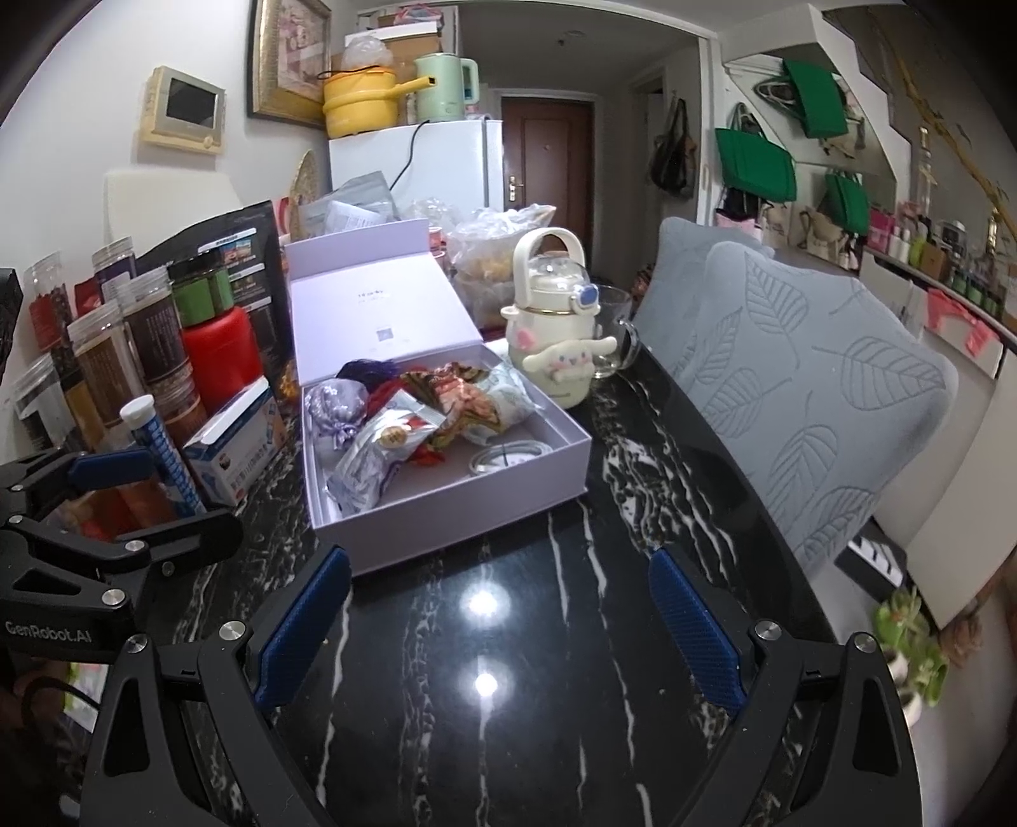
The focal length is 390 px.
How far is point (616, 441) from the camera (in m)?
0.395
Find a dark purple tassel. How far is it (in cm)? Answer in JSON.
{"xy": [365, 371], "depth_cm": 40.4}
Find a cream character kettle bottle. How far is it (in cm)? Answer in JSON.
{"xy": [552, 317], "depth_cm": 36.9}
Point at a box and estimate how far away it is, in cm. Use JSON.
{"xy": [234, 446], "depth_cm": 31.8}
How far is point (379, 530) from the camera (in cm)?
25.5
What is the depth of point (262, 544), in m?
0.286
